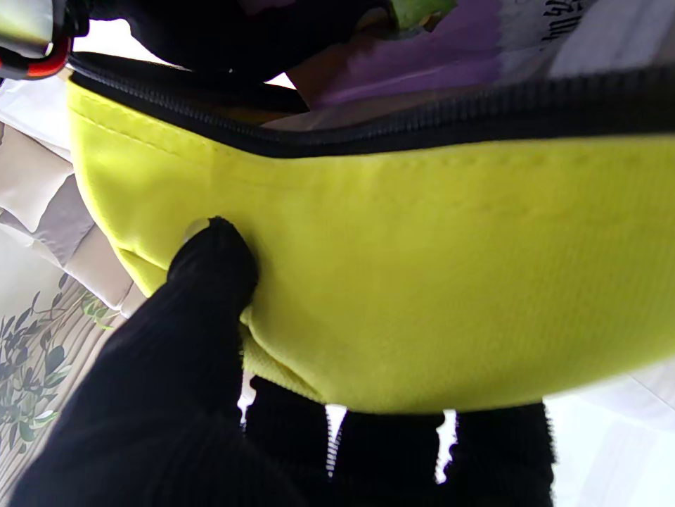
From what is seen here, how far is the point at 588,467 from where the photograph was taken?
1.600ft

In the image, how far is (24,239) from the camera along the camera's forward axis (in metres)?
0.745

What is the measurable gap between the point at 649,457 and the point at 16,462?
94.3cm

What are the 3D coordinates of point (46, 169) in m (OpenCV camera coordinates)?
(-0.661, -0.192, 0.798)

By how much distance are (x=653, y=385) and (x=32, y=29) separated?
659mm

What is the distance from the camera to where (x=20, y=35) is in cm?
10.5

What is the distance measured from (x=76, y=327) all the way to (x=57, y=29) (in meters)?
0.715

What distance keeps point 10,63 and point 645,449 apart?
668 millimetres

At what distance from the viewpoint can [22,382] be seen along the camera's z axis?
0.639 meters

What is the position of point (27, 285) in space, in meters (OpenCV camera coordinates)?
(-0.628, 0.065, 0.705)

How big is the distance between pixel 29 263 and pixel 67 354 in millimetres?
228

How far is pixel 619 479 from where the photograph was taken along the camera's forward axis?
0.483 m

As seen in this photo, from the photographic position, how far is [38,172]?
796 mm

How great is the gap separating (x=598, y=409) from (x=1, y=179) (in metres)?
1.183

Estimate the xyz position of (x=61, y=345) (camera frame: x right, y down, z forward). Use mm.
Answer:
(-515, 172, 655)

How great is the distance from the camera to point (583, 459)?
0.490 m

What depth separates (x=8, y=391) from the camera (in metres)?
0.637

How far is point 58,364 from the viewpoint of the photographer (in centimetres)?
64.3
